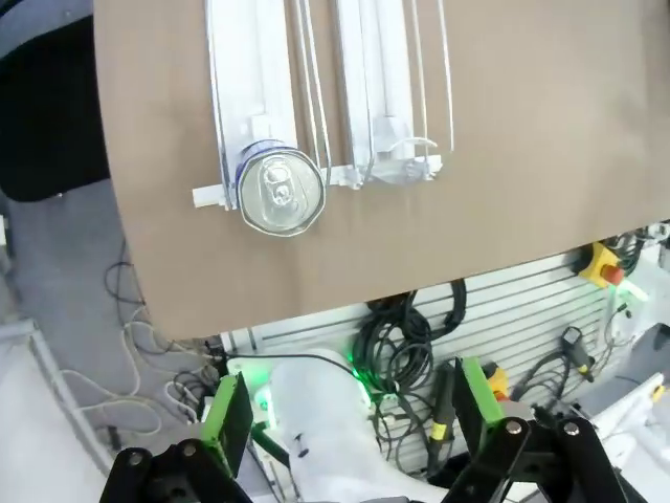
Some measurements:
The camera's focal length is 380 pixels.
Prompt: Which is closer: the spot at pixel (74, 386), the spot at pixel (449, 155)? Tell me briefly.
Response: Looks like the spot at pixel (449, 155).

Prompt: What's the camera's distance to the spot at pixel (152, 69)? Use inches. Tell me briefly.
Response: Looks like 11.2 inches.

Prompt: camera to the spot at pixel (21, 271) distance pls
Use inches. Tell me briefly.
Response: I'd estimate 43.0 inches.

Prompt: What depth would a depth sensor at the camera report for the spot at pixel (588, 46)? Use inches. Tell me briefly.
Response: 14.9 inches or so.

